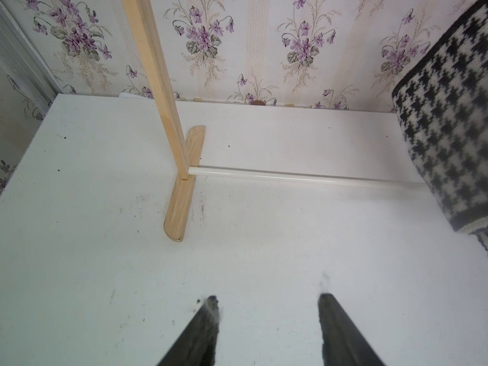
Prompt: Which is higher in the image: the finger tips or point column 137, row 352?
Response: the finger tips

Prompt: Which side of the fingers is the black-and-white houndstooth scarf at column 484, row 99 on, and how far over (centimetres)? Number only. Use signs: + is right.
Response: 22.8

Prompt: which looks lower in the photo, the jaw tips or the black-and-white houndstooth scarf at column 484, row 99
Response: the jaw tips

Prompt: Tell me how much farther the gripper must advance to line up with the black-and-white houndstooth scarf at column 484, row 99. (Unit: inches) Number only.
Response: 6.9

